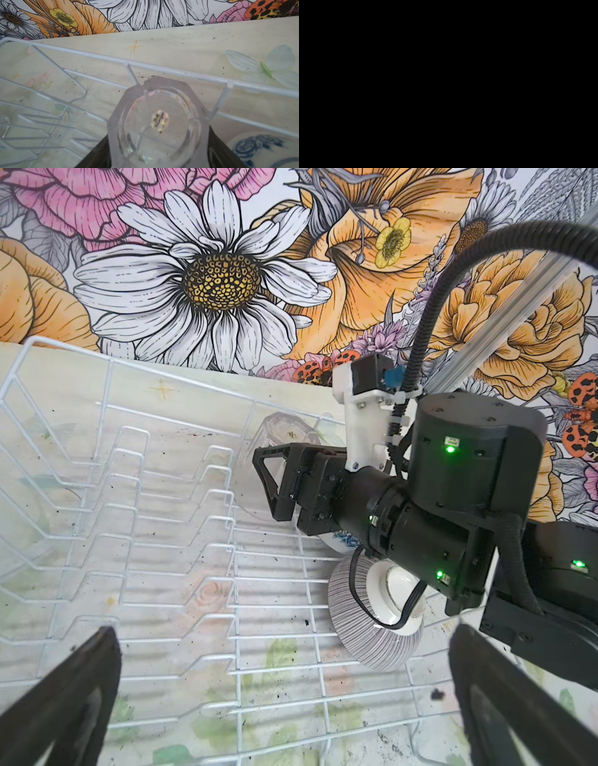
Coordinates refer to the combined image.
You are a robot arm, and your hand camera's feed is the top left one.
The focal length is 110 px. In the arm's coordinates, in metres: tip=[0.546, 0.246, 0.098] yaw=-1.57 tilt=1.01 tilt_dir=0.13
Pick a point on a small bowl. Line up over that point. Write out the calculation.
Small bowl: at (256, 147)
Where the gripper would land: (170, 140)
Offset right in the image: about 0.083 m
Offset up in the image: about -0.008 m
Image right, in the arm's axes = (cos(yaw), sin(yaw)) = (cos(-1.57), sin(-1.57)) = (0.001, -1.000)
Image up, in the arm's axes = (-sin(yaw), cos(yaw)) = (1.000, 0.001)
Move = offset right * image right + offset up * image up = 0.083 * (0.001, -1.000) + (-0.008) * (1.000, 0.001) = (-0.008, -0.083) m
New position = tip + move = (0.546, 0.246) + (-0.008, -0.083) = (0.538, 0.163) m
Distance to move = sqrt((-0.008)^2 + (-0.083)^2) = 0.083 m
Already lined up (within 0.02 m)? 0.083 >= 0.02, so no
